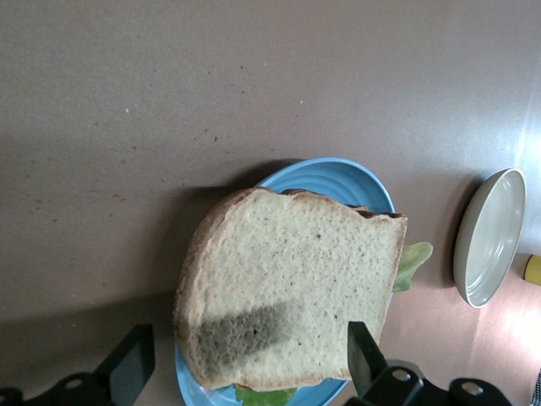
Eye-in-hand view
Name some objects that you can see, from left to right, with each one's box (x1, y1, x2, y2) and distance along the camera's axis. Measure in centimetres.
- bread slice: [173, 188, 407, 392], 17.0 cm
- blue plate: [175, 157, 394, 406], 23.8 cm
- green lettuce leaf: [392, 242, 433, 293], 25.0 cm
- white bowl: [453, 168, 526, 308], 48.2 cm

